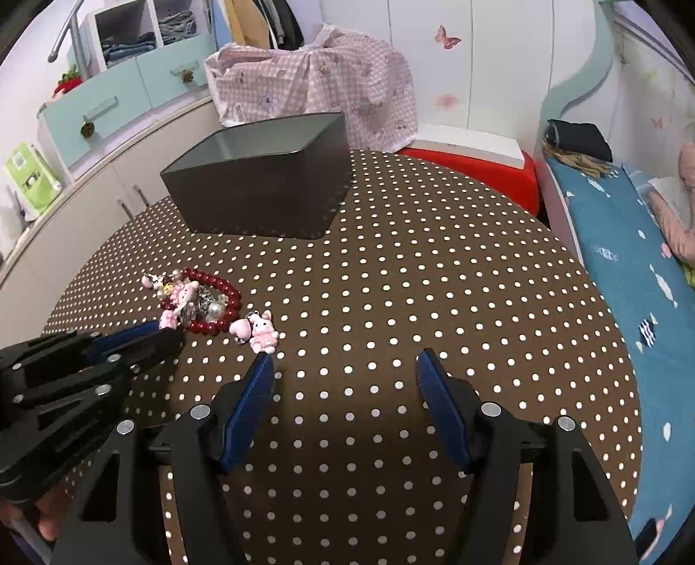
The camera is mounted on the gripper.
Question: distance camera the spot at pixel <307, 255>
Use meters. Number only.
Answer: 0.188

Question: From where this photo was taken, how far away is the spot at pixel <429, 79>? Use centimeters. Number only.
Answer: 106.2

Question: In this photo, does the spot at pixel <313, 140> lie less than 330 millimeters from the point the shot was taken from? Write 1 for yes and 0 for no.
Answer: 1

